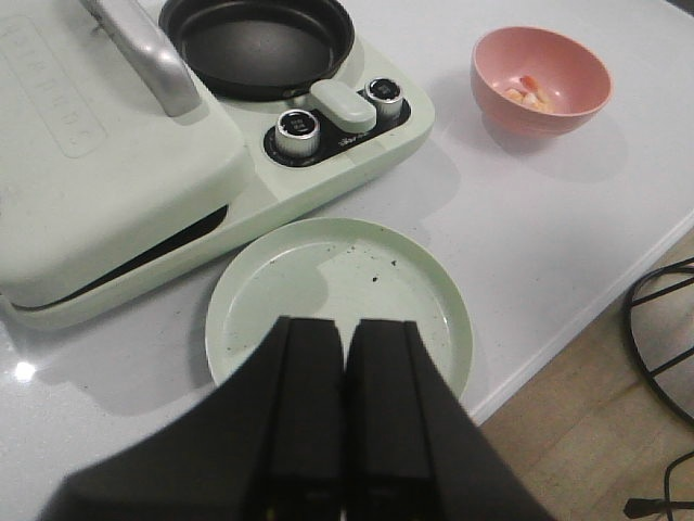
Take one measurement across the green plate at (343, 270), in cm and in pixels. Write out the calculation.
True span: about 18.3 cm
Edge pixels: (212, 297), (465, 310)
Span in the image = sqrt((465 - 212)^2 + (310 - 297)^2) = 253 px
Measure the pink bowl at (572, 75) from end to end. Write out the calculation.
True span: about 13.5 cm
Edge pixels: (471, 81), (611, 81)
Span in the image = 611 - 471 = 140 px
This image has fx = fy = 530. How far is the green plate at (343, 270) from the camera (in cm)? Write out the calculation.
Depth = focal length * true span / span in the image = 530 * 18.3 / 253 = 38.3 cm
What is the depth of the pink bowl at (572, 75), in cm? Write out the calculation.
Depth = focal length * true span / span in the image = 530 * 13.5 / 140 = 51.1 cm
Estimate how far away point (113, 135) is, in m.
0.33
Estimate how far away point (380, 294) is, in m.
0.41
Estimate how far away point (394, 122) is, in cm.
44.0
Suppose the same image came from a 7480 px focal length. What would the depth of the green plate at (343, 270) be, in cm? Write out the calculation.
Depth = focal length * true span / span in the image = 7480 * 18.3 / 253 = 541.0 cm
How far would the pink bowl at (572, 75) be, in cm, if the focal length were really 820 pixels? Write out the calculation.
Depth = focal length * true span / span in the image = 820 * 13.5 / 140 = 79.1 cm
